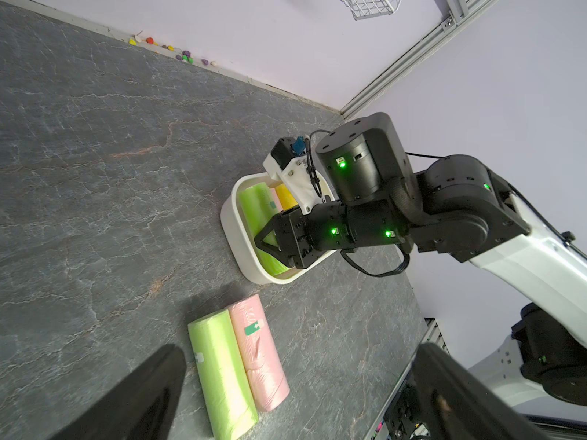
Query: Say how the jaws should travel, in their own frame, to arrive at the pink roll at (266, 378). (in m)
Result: Should be 0.035 m left, 0.223 m down and 0.131 m forward.
